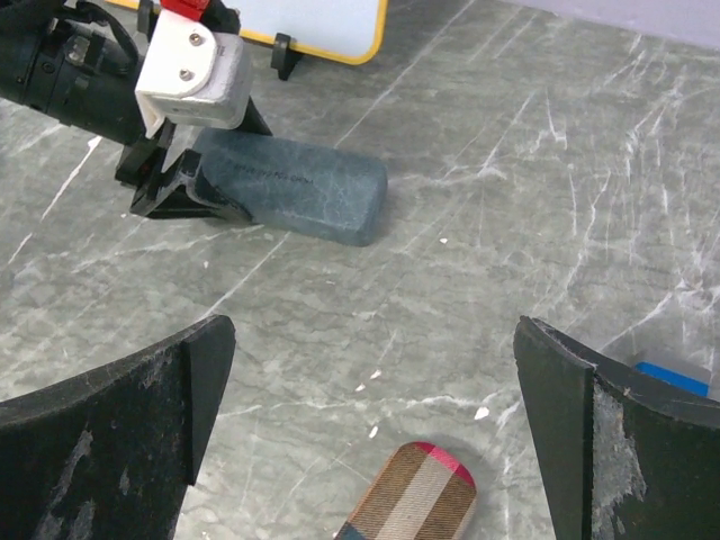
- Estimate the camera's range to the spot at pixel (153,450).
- It's roughly 10.2 cm from the lens.
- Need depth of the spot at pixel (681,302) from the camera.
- Roughly 34.2 cm.
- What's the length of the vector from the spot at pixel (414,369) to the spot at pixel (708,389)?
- About 19.4 cm.
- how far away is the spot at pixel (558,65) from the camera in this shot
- About 43.7 cm from the camera.
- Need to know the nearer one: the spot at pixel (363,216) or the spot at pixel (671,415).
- The spot at pixel (671,415).
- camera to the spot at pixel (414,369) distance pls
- Roughly 34.8 cm.
